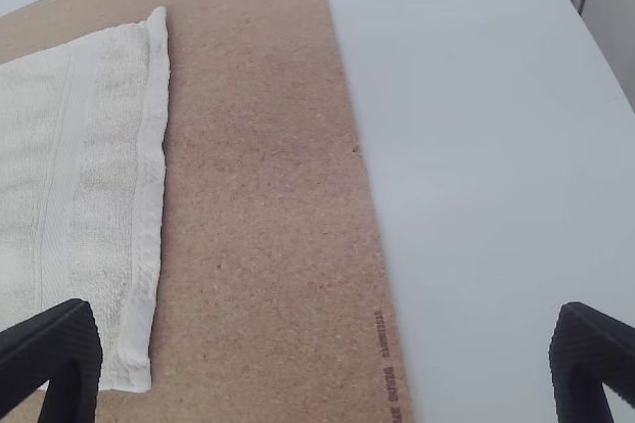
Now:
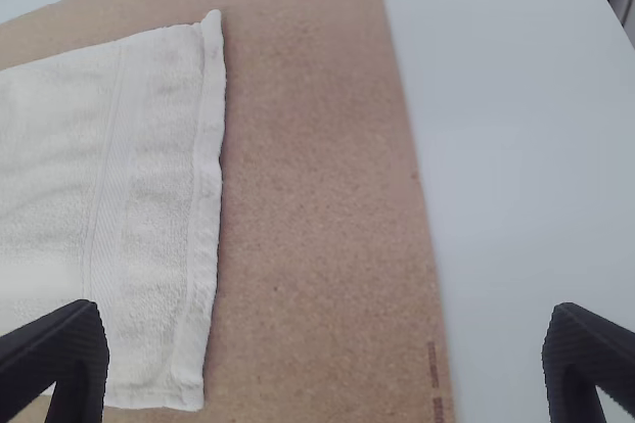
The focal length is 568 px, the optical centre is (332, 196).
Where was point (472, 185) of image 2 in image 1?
[414, 155]
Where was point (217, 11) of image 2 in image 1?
[162, 8]
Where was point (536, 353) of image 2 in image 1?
[491, 319]
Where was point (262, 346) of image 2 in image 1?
[207, 325]
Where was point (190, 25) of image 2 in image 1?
[137, 23]
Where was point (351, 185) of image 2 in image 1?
[291, 162]
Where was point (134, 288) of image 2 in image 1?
[82, 274]
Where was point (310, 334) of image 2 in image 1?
[254, 310]
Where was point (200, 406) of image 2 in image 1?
[148, 387]
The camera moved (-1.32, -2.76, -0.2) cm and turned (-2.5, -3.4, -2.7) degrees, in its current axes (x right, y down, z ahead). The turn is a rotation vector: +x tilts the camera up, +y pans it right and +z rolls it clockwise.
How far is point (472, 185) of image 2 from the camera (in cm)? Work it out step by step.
Same point in image 1: (414, 155)
Lens distortion: small
With the camera's turn undone = (414, 155) rotated by (2.5, 3.4, 2.7) degrees = (452, 134)
Disparity in y = 134 - 185 = -51 px
Pixels from centre = 134 - 196 = -62 px
Depth = (focal length · move down - pixels from centre · move ahead) / disparity = (568 · (-2.76) - (-62) · (-0.2)) / (-51) = (-1567.68 - 12.4) / (-51) = -1580.08 / (-51) = 31.0 cm
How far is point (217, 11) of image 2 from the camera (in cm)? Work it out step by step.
Same point in image 1: (162, 8)
Lens distortion: too large to triangulate
Estimated depth ≈ 39.3 cm
